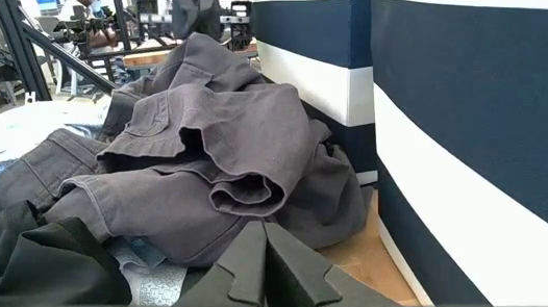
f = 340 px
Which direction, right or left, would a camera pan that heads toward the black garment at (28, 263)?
left
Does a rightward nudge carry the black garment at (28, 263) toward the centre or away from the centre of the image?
toward the centre
